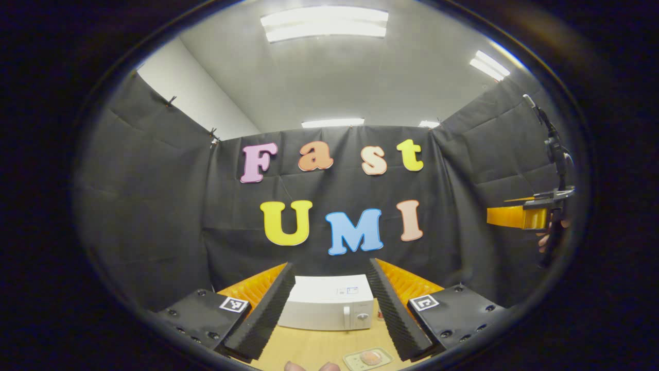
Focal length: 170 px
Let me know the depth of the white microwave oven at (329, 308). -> 48.6 centimetres.
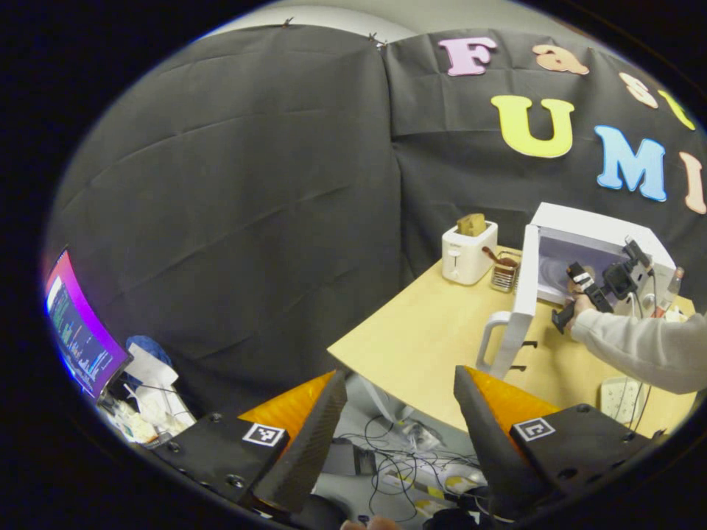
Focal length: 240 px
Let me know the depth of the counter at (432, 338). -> 53.8 centimetres.
